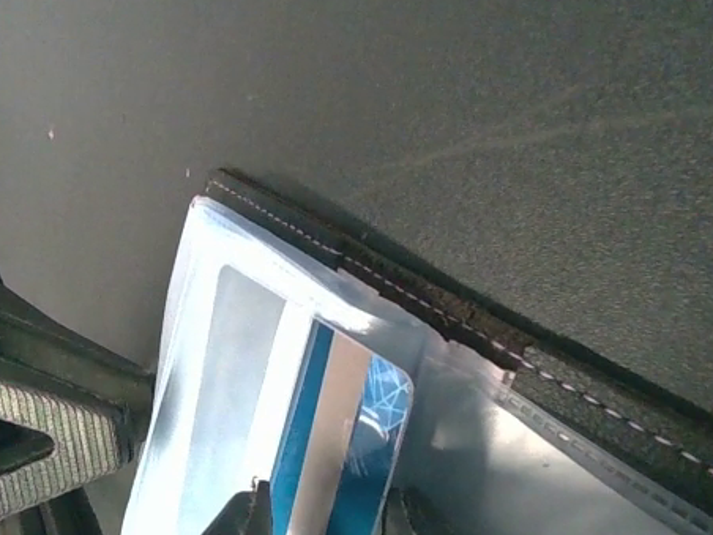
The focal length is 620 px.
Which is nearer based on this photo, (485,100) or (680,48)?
(680,48)

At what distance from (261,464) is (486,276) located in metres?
0.052

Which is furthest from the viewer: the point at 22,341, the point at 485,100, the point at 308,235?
the point at 22,341

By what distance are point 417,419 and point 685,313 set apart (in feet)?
0.139

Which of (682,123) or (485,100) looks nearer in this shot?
(682,123)

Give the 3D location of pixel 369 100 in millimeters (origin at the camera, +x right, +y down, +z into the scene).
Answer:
(2, -30, 115)

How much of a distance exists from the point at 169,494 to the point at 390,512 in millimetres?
69

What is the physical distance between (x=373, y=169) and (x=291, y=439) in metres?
0.050

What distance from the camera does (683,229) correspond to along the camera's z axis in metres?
0.072

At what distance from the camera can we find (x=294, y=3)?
0.135m

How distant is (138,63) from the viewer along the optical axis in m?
0.206

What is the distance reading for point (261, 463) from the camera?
109 mm

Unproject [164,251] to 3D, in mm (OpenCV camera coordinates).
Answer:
(-57, -5, 181)

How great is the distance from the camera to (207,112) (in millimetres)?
165

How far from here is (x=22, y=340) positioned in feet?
0.491

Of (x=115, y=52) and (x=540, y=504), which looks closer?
(x=540, y=504)

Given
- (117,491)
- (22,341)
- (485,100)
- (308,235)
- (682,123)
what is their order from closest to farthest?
1. (682,123)
2. (485,100)
3. (308,235)
4. (22,341)
5. (117,491)

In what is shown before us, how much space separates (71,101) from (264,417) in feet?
0.706

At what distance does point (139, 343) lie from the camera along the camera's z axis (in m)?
0.194

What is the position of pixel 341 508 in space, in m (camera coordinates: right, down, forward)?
(-0.002, 0.038, 0.094)

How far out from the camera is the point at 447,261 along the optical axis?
0.323 ft

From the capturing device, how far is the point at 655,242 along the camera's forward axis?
0.074m

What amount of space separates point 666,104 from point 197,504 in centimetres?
10.9
